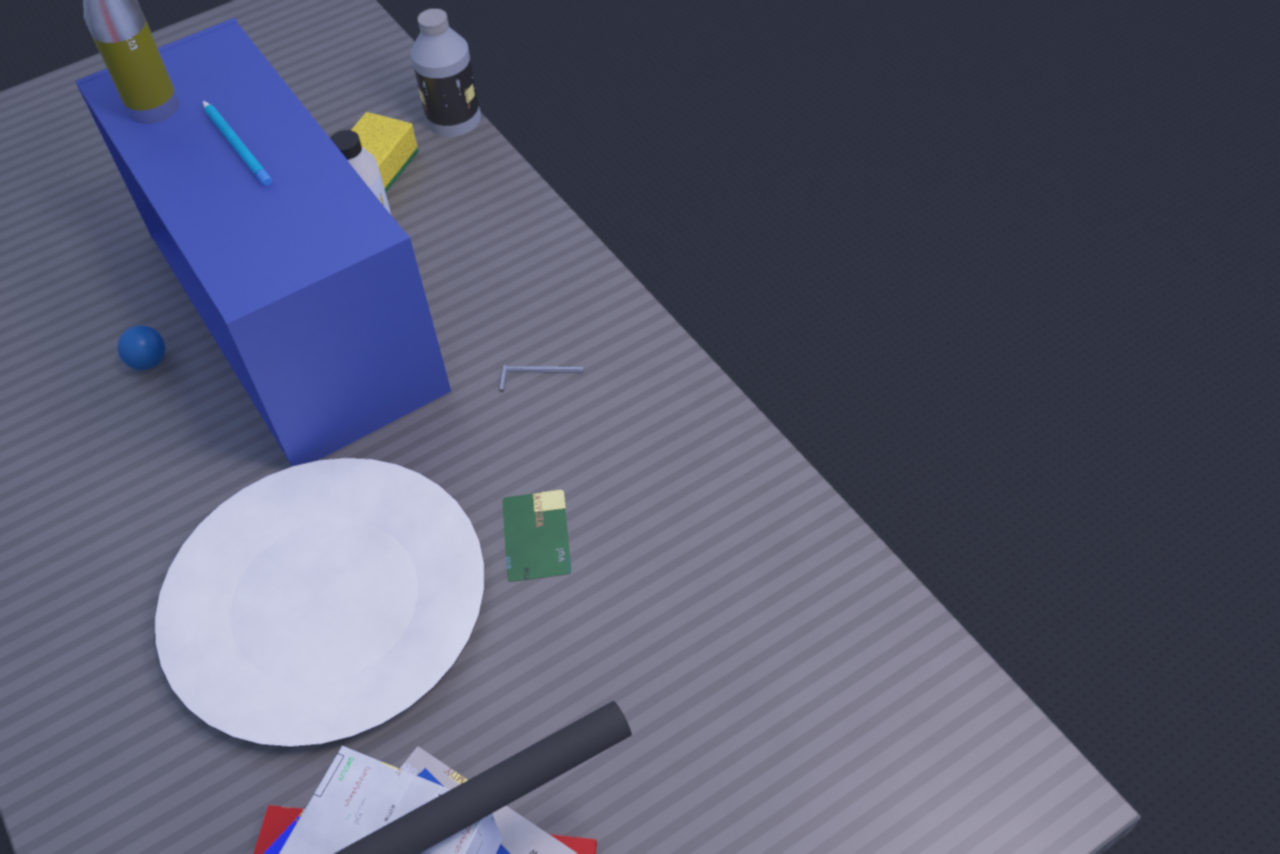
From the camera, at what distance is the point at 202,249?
3.440ft

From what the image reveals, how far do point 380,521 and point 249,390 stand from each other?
207mm

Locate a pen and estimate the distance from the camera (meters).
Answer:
(237, 144), 1.113 meters

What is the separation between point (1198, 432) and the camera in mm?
2179

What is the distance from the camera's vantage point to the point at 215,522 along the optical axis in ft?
3.626

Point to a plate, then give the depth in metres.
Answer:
(319, 602), 1.064 metres

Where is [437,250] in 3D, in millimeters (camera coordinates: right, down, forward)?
(-207, -181, 1315)

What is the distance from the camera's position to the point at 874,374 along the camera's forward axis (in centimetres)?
229.4

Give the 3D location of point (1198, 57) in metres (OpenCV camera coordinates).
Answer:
(1.209, -0.800, 2.783)

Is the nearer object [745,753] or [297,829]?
[297,829]

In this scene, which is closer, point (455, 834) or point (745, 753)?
point (455, 834)

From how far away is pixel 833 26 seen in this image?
9.575 feet

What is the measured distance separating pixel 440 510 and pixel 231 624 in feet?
0.634

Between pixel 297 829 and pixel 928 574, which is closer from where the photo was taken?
pixel 297 829

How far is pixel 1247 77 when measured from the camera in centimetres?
273.4

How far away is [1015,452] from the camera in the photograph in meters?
2.174

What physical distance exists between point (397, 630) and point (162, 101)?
51.7cm

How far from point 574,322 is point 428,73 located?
1.101 ft

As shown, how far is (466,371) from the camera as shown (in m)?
1.214
